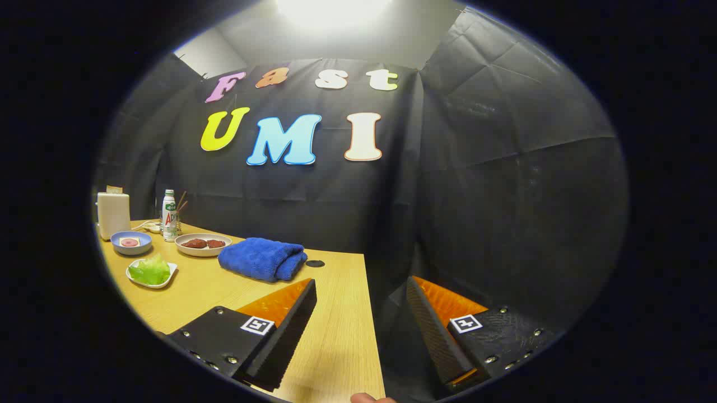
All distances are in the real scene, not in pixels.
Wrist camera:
**Question:** The spot at (413, 173) and the spot at (289, 152): distance? Roughly is fine.
**Answer:** 45 cm

**Question:** From the spot at (445, 85), how far is the spot at (331, 142)? Roughly is fine.
**Answer:** 48 cm

**Question:** How far do you reckon the spot at (487, 242) is from the spot at (353, 181)? Roughly is fine.
**Answer:** 47 cm

**Question:** From where this photo was taken, how far away is the spot at (222, 188)? Roughly is fine.
**Answer:** 55 cm

**Question:** What is the depth value of the spot at (413, 173)? Roughly is fine.
**Answer:** 61 cm

**Question:** i need the depth for the spot at (487, 242)
Roughly is fine.
**Answer:** 41 cm

**Question:** Estimate how far from the lens the spot at (331, 142) is. Roughly is fine.
**Answer:** 58 cm

**Question:** Quick one: depth of the spot at (289, 152)? Roughly is fine.
**Answer:** 57 cm

